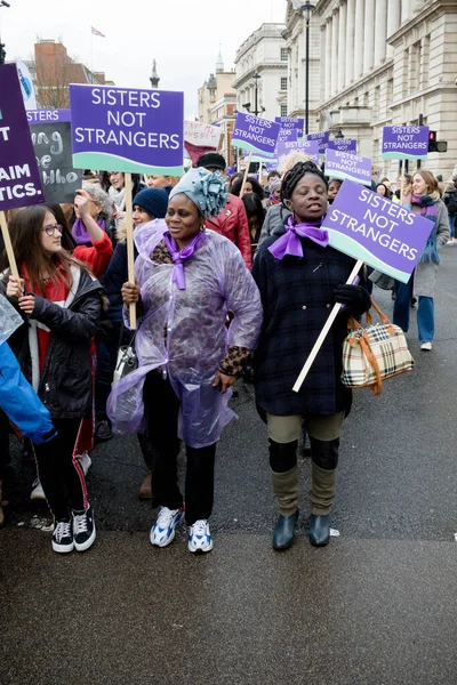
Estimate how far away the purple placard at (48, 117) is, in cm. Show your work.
Opposite edges: (27, 117), (70, 115)
Actual size ~ 36.9 cm
Size in the image = sqrt((70 - 27)**2 + (117 - 115)**2) = 43 px
Focal length ~ 680 px
Distance = focal length * actual size / size in the image = 680 * 36.9 / 43 = 583.5 cm
